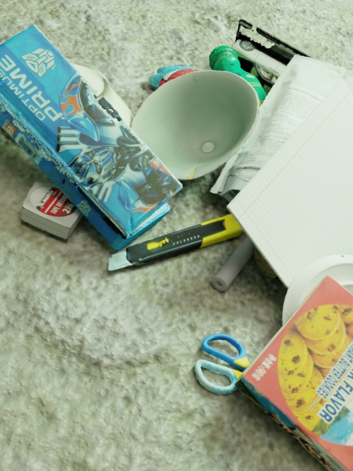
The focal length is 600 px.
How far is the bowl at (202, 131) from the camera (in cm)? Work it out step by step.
Endpoints: (157, 157), (243, 78)
True size ≈ 15.2 cm
Apparent size = √((243 − 157)² + (157 − 78)²) = 117 px
Depth = focal length × true size / apparent size = 600 × 15.2 / 117 = 77.9 cm
